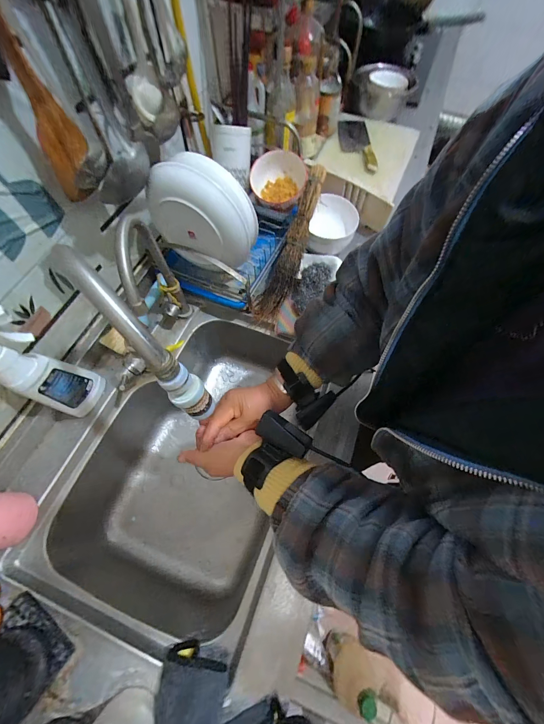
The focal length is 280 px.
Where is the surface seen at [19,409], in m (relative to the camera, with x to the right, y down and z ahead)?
(-0.443, 0.084, 0.498)

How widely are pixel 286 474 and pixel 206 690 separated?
326 millimetres

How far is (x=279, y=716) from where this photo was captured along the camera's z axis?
37.3cm

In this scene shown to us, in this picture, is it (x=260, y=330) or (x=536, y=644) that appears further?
(x=260, y=330)

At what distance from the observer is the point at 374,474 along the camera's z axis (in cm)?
98.2

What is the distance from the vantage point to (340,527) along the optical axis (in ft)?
0.87

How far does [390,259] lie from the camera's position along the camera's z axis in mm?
304

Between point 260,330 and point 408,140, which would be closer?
point 260,330

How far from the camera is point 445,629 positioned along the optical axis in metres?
0.18

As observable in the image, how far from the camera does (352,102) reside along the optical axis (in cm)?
100.2

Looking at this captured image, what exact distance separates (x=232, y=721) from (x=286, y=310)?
2.146 ft

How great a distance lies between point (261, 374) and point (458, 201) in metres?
0.62

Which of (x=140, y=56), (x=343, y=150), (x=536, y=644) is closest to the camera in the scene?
(x=536, y=644)

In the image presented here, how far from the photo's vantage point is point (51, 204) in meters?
0.43

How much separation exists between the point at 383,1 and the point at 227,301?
1.38 metres

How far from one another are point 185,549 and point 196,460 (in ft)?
1.23

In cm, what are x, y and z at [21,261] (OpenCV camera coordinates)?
(-37.0, -14.8, 41.8)

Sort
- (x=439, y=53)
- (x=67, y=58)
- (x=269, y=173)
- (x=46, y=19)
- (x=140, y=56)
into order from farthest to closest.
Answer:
(x=439, y=53)
(x=269, y=173)
(x=140, y=56)
(x=67, y=58)
(x=46, y=19)

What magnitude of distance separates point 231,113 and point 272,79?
5.62 inches

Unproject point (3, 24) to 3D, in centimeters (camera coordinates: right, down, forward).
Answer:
(-26.4, -33.3, 28.0)

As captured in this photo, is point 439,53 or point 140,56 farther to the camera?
point 439,53

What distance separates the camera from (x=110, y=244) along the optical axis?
0.56m

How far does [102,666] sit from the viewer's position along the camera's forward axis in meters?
0.40
